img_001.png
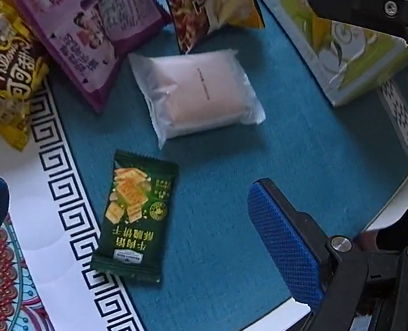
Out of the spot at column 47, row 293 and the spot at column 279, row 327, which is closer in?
spot at column 47, row 293
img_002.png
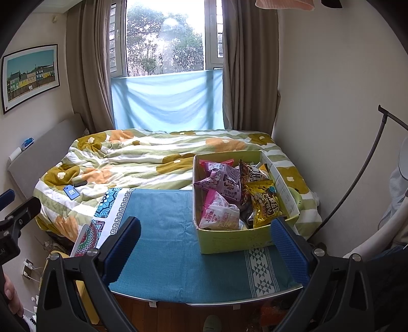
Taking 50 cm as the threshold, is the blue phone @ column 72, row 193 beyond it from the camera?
Yep
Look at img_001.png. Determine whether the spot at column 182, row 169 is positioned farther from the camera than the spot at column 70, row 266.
Yep
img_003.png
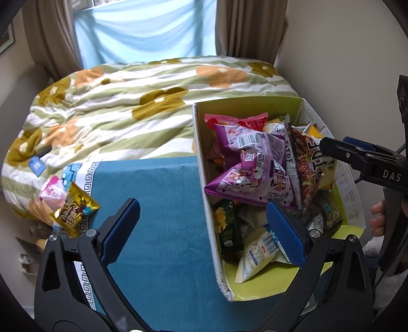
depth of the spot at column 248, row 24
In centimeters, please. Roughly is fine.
85
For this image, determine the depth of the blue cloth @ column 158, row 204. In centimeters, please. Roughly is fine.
28
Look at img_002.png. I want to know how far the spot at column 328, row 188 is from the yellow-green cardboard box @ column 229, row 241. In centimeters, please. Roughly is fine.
79
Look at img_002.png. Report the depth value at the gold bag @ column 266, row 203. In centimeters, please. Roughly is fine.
31
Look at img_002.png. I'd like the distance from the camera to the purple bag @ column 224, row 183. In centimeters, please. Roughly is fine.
38
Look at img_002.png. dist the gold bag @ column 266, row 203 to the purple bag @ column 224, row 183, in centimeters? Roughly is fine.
12
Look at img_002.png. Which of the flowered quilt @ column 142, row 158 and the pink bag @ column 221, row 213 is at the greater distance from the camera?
flowered quilt
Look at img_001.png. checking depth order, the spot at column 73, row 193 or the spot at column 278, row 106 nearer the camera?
spot at column 73, row 193
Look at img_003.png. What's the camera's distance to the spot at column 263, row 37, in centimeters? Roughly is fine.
93
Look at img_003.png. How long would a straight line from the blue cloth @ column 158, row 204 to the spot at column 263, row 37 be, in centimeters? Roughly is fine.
137
